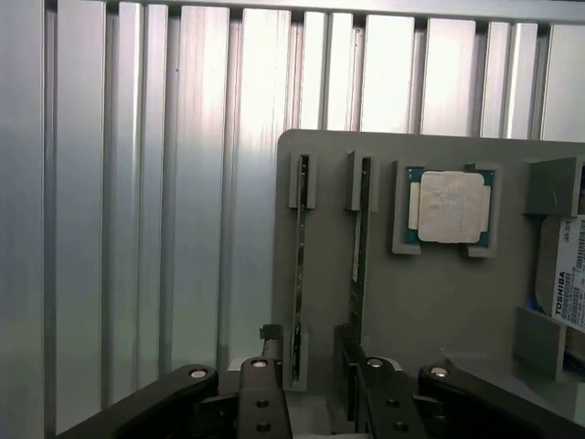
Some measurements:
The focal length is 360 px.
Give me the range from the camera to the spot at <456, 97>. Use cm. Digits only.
23.3
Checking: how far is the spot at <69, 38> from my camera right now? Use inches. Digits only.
9.1
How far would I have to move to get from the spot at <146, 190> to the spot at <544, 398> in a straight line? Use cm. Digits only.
30.1
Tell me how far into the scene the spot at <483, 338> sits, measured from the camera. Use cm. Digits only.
23.6
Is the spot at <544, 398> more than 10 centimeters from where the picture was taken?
Yes.
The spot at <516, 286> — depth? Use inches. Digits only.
9.2
